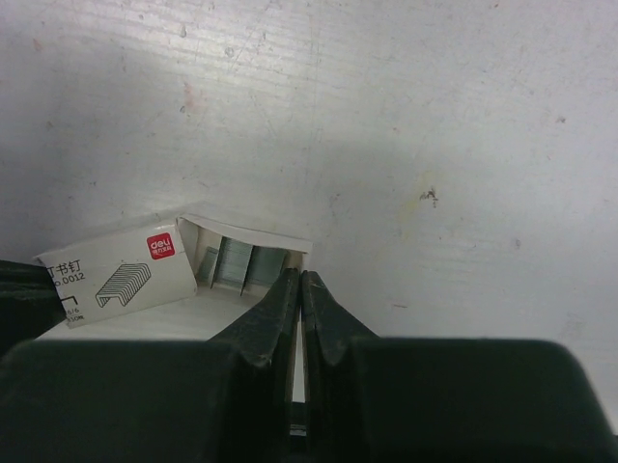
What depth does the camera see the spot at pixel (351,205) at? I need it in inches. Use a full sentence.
The range from the camera to the spot at pixel (351,205) is 6.1 inches.

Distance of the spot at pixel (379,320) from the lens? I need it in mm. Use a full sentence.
The estimated depth of the spot at pixel (379,320) from the camera is 169 millimeters.

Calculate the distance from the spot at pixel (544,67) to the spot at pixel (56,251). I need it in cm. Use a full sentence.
The direct distance between the spot at pixel (544,67) and the spot at pixel (56,251) works out to 19.5 centimeters.

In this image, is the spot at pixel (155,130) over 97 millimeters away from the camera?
yes

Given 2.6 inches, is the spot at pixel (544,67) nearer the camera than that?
no

